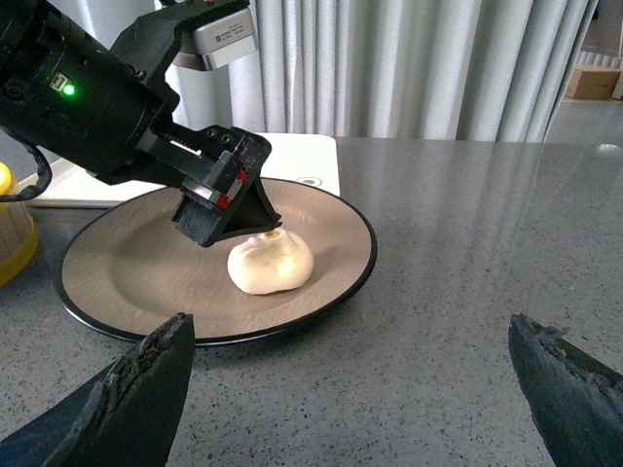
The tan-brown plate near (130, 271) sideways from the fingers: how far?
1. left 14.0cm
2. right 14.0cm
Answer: 1. left 14.0cm
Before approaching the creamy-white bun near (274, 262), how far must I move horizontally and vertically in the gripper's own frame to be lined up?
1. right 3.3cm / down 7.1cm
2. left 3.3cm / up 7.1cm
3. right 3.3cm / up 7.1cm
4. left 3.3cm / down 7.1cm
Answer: 4. left 3.3cm / down 7.1cm
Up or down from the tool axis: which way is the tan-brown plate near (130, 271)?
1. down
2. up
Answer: 1. down
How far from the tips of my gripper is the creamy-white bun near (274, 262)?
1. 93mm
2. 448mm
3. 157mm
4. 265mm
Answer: 3. 157mm
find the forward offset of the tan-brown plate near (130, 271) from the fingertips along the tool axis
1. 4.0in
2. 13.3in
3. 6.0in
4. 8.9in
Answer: 3. 6.0in
